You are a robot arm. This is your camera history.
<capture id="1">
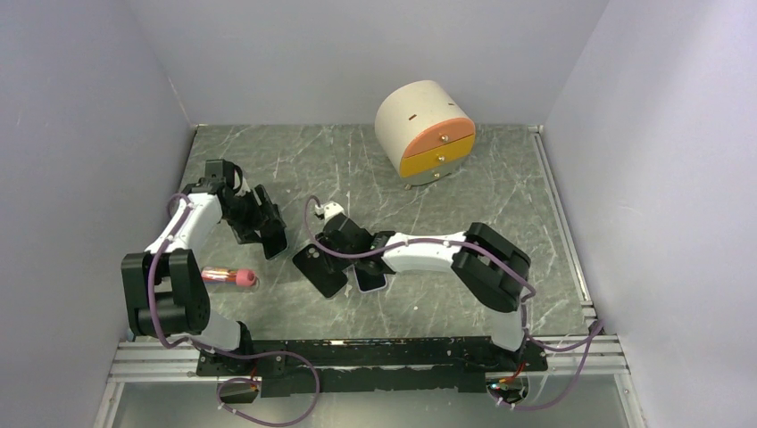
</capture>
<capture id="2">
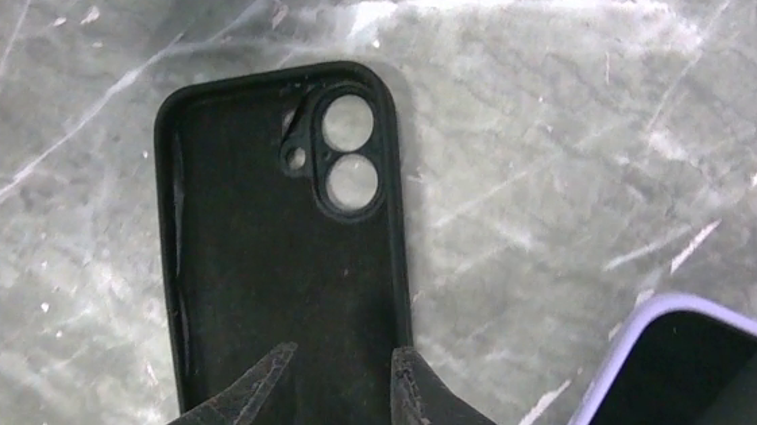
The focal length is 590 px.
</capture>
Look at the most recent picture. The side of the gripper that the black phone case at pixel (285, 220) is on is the left.
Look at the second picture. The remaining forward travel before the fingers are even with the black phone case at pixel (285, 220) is 5.0 cm.
